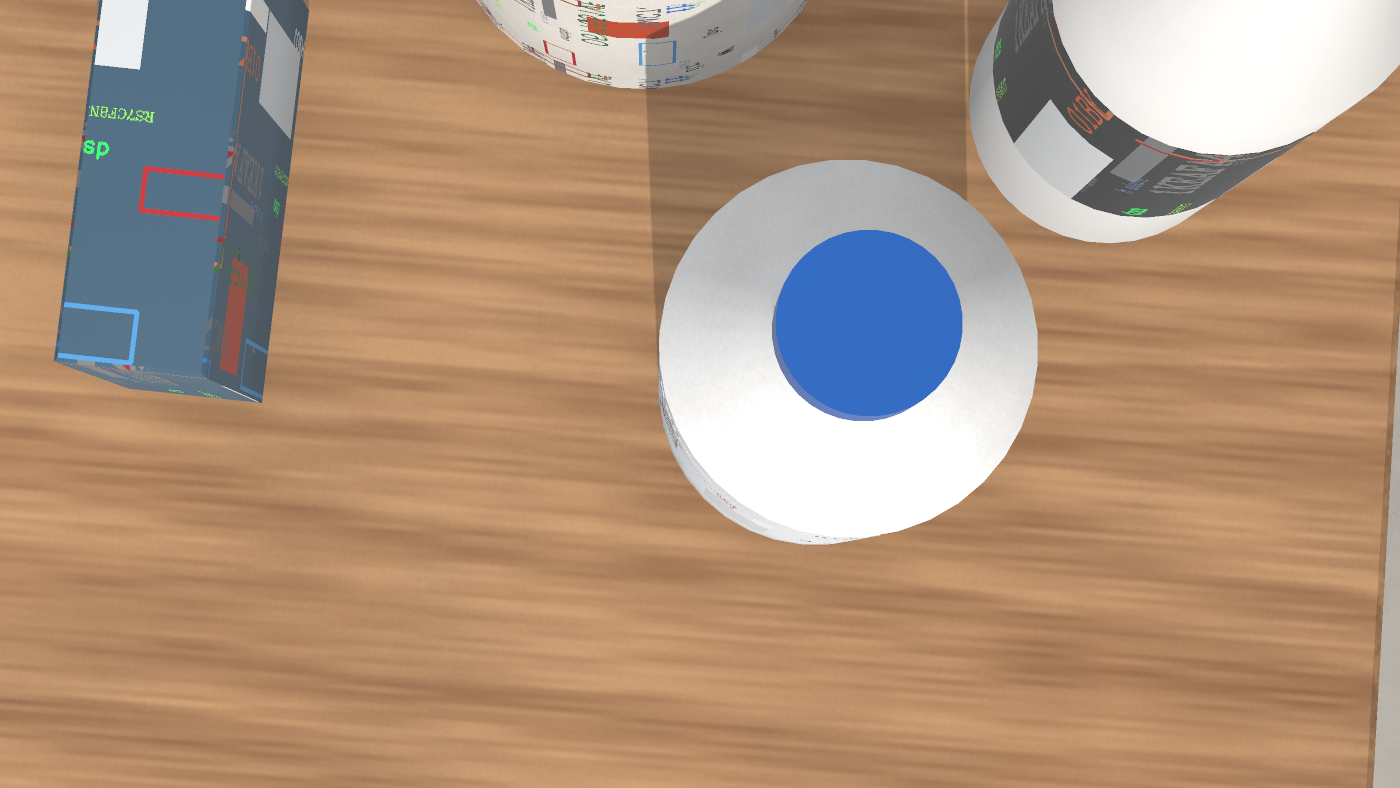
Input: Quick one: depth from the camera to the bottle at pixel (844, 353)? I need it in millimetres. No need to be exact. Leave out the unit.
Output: 406
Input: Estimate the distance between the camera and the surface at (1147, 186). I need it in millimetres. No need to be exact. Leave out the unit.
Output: 476
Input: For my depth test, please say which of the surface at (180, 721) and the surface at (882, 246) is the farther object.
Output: surface at (180, 721)
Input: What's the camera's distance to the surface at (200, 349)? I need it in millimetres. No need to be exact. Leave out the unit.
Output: 477
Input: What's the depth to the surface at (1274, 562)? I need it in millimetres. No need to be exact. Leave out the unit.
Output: 547
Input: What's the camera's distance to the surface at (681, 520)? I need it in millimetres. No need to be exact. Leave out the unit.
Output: 546
